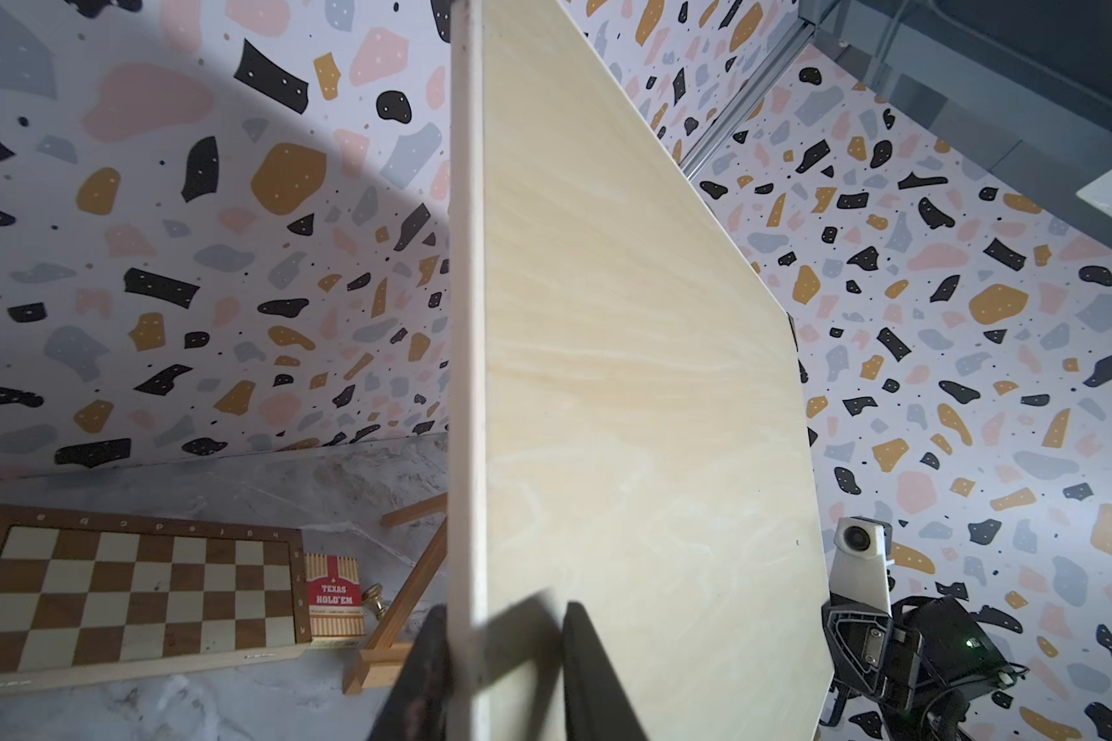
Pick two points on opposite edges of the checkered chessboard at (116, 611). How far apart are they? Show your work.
True size ≈ 12.5 cm
Endpoints: (104, 513), (124, 677)
Size in pixels = √((124 - 104)² + (677 - 513)²) = 165 px
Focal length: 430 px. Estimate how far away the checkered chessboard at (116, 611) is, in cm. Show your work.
Depth = focal length × true size / size in pixels = 430 × 12.5 / 165 = 32.6 cm
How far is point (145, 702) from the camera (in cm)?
32.6
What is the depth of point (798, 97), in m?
0.770
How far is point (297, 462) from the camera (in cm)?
58.5
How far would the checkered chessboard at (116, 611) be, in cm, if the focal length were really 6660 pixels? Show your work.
Depth = focal length × true size / size in pixels = 6660 × 12.5 / 165 = 504.5 cm
